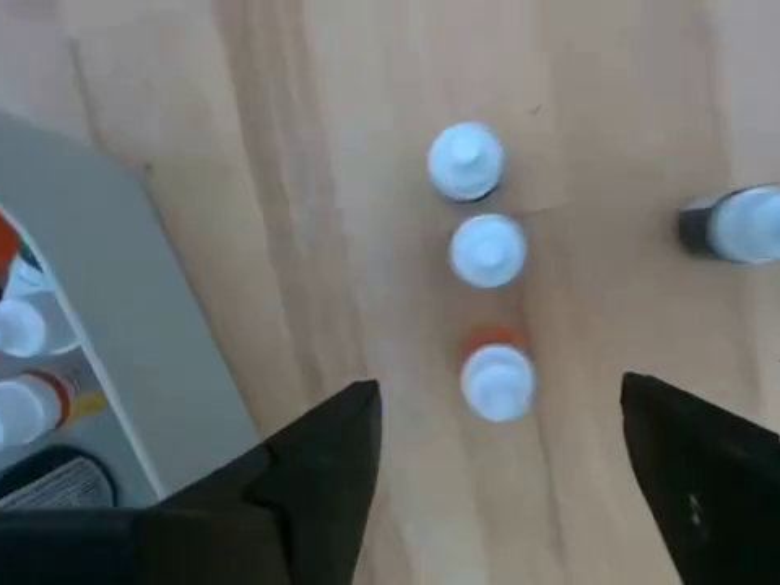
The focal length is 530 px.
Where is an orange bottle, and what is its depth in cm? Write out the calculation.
Pixel: (494, 377)
Opposite edges: (462, 374), (533, 374)
Span in the image = 533 - 462 = 71 px
Real span ≈ 1.7 cm
Depth = focal length * real span / span in the image = 530 * 1.7 / 71 = 12.7 cm
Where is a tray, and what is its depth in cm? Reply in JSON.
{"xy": [138, 309], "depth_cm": 13.0}
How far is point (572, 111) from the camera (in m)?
0.15
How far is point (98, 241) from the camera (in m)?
0.13
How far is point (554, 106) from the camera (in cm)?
15.2
